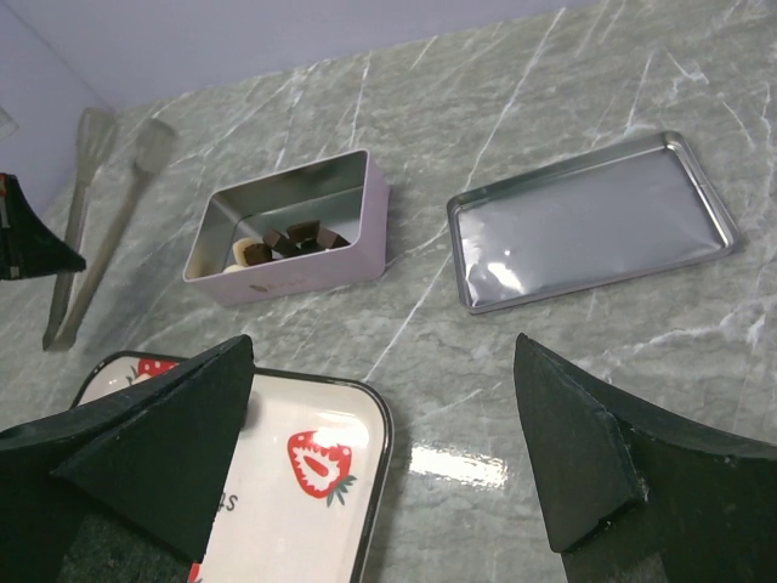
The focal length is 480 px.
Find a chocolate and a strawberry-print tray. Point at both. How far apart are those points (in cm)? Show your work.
Chocolate: pixel (304, 231), depth ≈ 45.7 cm
Strawberry-print tray: pixel (304, 488), depth ≈ 34.4 cm
Difference in the image plane ≈ 20.1 cm
Depth difference = 45.7 - 34.4 = 11.3 cm
Distance = sqrt(difference in the image plane^2 + depth difference^2) = sqrt(20.1^2 + 11.3^2) = 23.1 cm
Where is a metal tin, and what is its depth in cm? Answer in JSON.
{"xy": [341, 191], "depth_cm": 49.2}
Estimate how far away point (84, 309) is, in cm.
57.8
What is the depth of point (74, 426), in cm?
7.7
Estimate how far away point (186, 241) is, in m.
0.567
